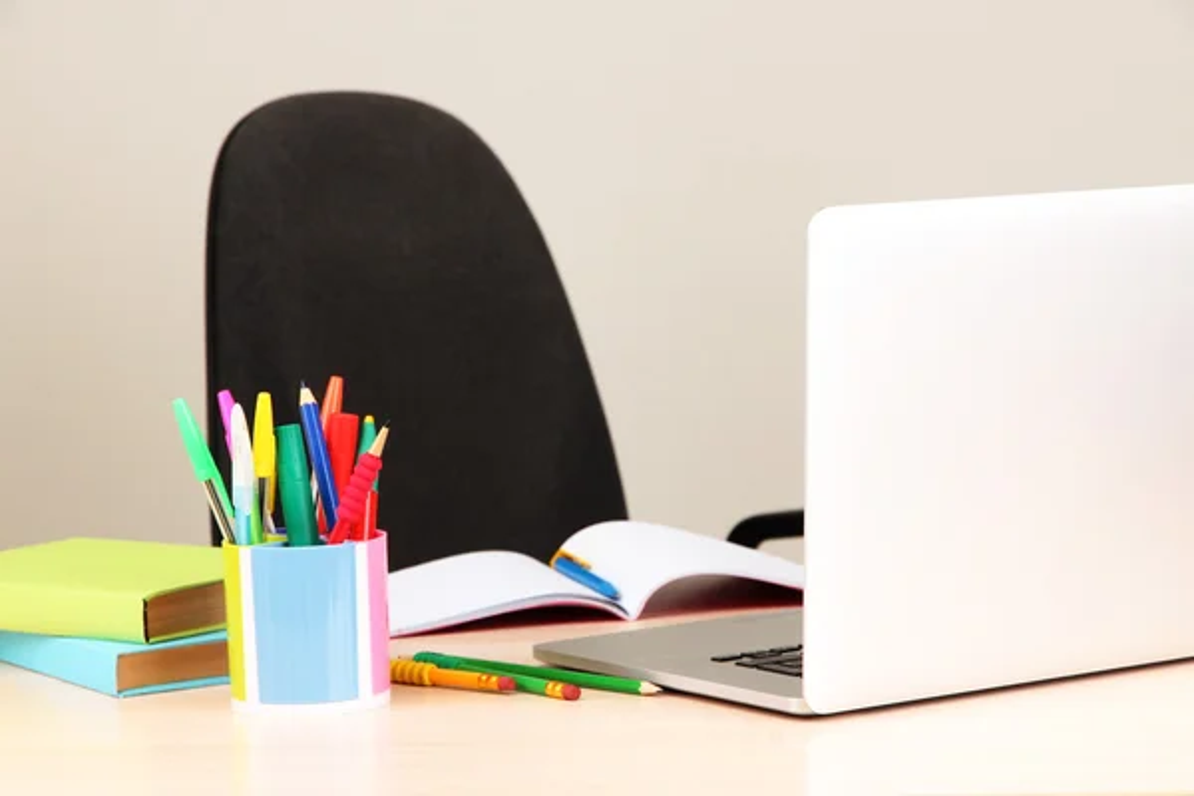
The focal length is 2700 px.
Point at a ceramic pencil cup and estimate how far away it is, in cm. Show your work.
Position in the image: (307, 625)
Edges: (295, 548), (321, 709)
Apparent span = √((321 - 295)² + (709 - 548)²) = 163 px
Actual span ≈ 9.9 cm
Depth = focal length · actual span / apparent span = 2700 · 9.9 / 163 = 164.0 cm
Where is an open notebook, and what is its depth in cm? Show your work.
Position in the image: (548, 586)
Edges: (393, 597), (798, 566)
Apparent span = √((798 - 393)² + (597 - 566)²) = 406 px
Actual span ≈ 30.6 cm
Depth = focal length · actual span / apparent span = 2700 · 30.6 / 406 = 203.5 cm
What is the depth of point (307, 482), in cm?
165.3
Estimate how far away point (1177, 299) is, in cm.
169.8
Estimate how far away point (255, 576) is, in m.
1.622
